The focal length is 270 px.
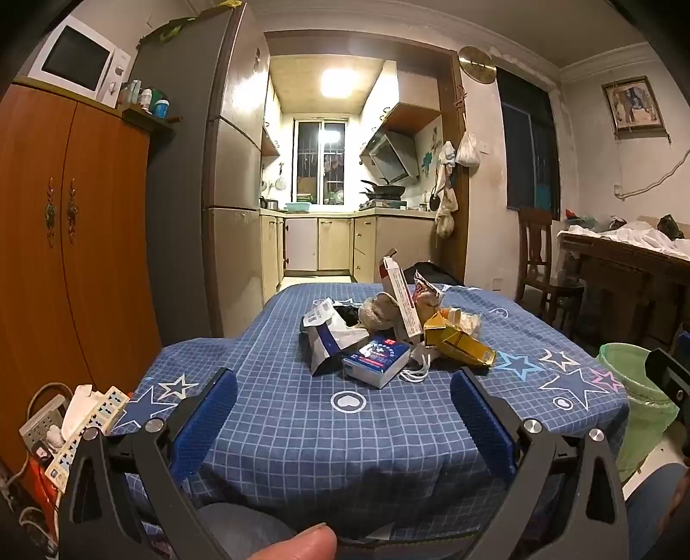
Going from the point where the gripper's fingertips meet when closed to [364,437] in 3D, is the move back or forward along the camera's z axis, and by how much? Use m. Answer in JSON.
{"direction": "forward", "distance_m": 0.089}

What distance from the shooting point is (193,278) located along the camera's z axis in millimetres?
906

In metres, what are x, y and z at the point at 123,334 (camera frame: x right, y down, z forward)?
(-0.698, 0.127, 0.616)

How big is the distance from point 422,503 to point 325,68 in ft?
10.013

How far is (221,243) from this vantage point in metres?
0.955

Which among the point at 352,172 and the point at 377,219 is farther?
the point at 352,172

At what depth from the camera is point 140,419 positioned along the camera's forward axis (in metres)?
0.260

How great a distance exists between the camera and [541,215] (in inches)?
62.76

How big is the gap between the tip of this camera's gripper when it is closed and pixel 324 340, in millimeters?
201

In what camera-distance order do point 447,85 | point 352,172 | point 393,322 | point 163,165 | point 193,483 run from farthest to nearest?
1. point 352,172
2. point 447,85
3. point 163,165
4. point 393,322
5. point 193,483

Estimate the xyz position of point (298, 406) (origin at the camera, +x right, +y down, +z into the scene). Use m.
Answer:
(-0.049, 0.120, 0.263)

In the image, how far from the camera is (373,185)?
2.377 metres

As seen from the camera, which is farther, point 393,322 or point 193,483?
point 393,322

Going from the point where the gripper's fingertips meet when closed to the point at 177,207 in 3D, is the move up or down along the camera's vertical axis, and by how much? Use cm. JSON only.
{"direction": "up", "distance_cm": 36.7}

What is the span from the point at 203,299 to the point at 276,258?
174.2cm

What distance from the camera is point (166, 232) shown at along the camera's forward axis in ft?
2.755

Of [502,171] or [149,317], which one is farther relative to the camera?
[502,171]

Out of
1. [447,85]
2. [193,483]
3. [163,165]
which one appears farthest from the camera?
[447,85]

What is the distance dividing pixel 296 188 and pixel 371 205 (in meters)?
1.770

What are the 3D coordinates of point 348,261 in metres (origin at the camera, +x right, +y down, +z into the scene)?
(0.056, -0.438, 3.466)

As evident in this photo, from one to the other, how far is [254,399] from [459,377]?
0.239 metres

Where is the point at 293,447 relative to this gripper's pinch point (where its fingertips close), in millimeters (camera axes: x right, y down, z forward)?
(-46, 103, 77)

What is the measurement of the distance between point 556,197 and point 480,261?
1202mm

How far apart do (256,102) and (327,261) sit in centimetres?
246.6

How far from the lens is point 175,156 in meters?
0.768

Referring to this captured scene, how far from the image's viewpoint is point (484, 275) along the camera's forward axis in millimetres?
1719

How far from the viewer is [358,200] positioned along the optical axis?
146.05 inches
